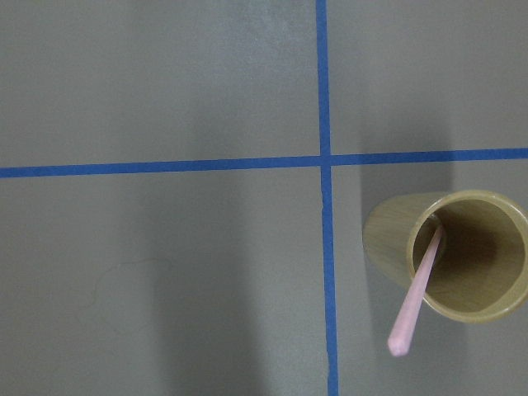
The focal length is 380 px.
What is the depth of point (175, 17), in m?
0.37
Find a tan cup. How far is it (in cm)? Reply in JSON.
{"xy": [477, 284], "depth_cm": 26.7}
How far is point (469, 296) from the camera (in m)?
0.26
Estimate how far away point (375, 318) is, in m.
0.35
